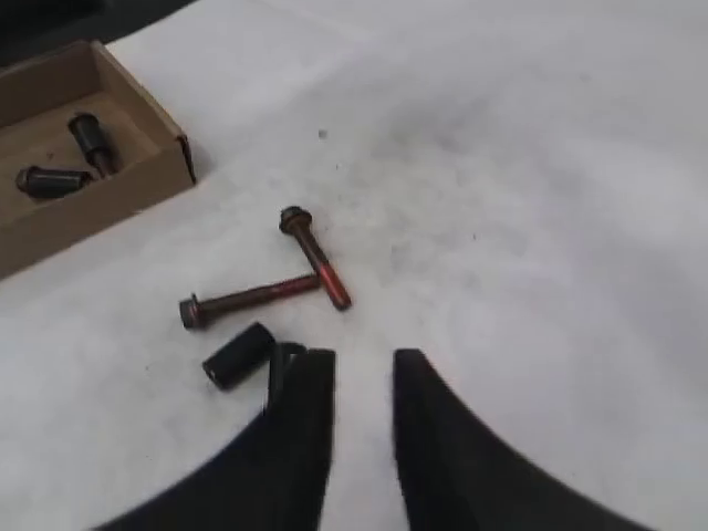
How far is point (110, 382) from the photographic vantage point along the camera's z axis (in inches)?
10.57

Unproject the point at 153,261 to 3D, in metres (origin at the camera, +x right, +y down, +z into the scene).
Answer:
(-0.117, 0.011, 0.319)

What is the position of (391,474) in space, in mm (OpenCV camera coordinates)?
(16, 100, 236)

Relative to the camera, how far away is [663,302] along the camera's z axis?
0.291 m

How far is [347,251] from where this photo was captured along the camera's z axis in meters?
0.321

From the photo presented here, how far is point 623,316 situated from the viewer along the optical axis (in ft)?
0.938

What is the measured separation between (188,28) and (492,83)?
0.913 feet

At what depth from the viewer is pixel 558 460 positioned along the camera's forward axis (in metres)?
0.239

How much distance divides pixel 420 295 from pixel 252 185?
13.9 centimetres

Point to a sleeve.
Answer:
(279, 366)

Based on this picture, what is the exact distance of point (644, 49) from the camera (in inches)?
18.11

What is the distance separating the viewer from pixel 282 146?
15.26 inches

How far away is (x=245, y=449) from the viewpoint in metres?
0.077

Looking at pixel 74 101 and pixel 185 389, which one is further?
pixel 74 101

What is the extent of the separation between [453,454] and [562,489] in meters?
0.014

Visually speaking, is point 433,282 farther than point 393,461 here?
Yes

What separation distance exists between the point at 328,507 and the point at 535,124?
294 millimetres

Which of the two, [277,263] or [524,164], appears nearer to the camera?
[277,263]
